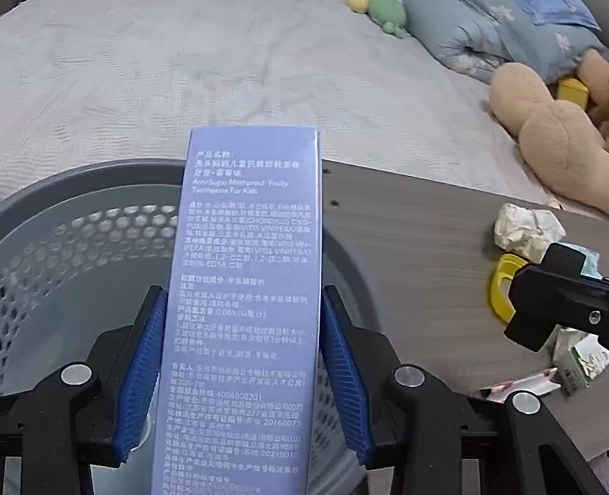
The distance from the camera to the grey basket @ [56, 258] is 10.4 in.
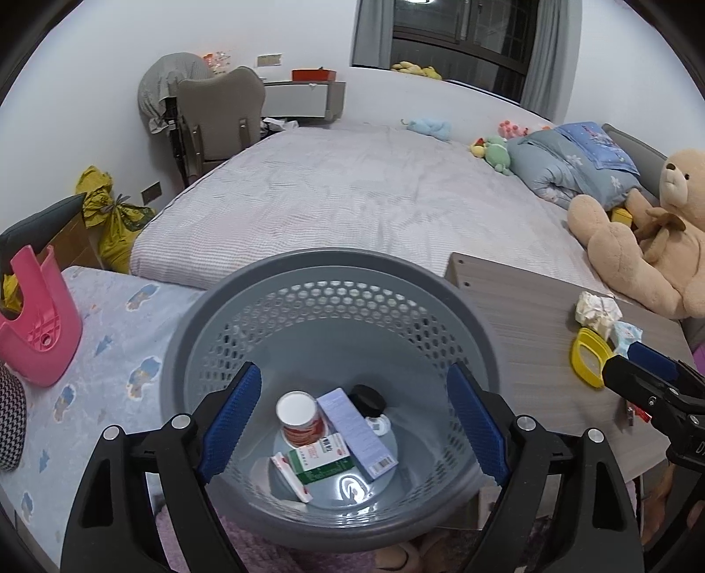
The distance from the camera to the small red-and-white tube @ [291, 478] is 12.2 in.
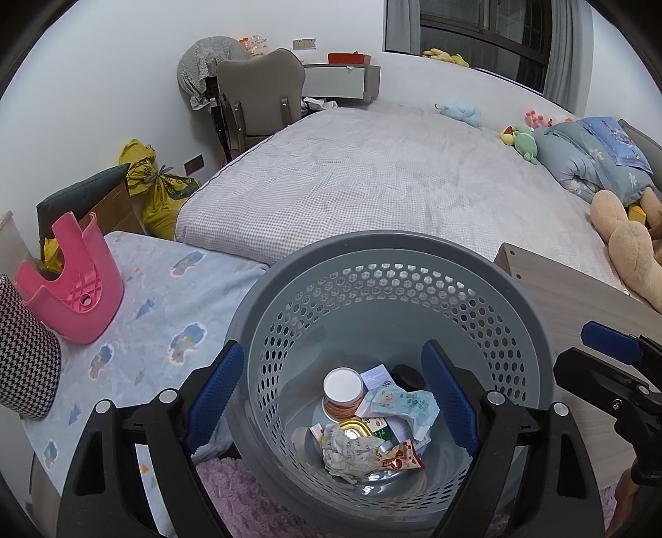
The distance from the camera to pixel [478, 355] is 9.8 in.
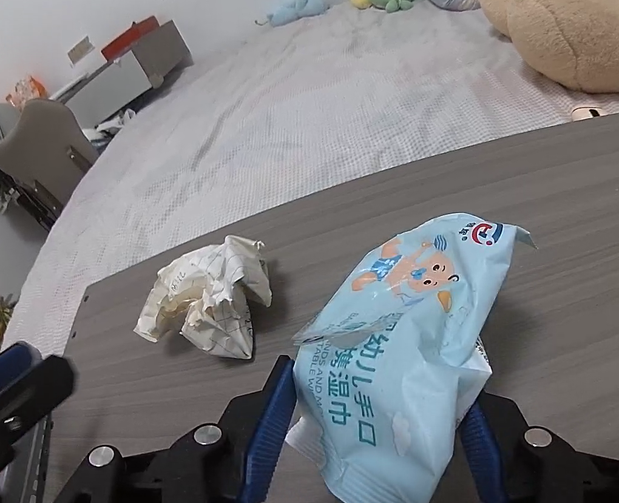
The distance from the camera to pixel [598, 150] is 7.1 in.
